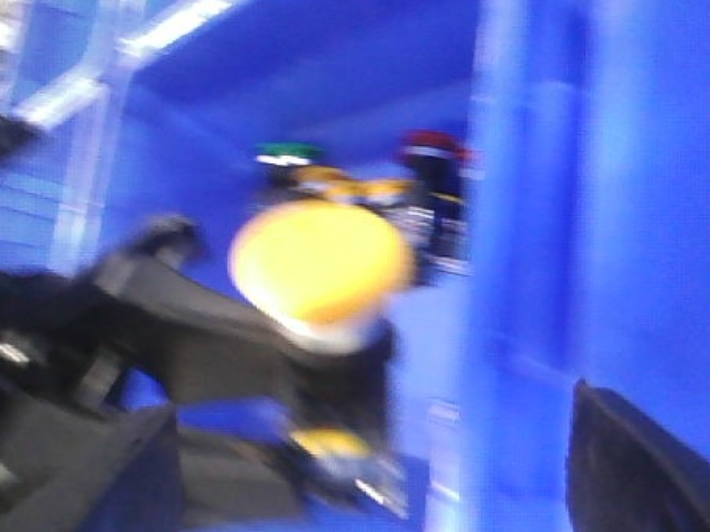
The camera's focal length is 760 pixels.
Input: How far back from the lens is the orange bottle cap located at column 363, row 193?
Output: 54.6 centimeters
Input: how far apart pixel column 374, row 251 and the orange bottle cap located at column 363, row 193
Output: 38.4 centimeters
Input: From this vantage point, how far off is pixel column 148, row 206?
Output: 63.8 centimeters
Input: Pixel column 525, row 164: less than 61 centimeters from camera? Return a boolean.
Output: true
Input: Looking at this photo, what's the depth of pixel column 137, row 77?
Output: 56.1 centimeters
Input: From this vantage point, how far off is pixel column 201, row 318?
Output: 22.6 centimeters
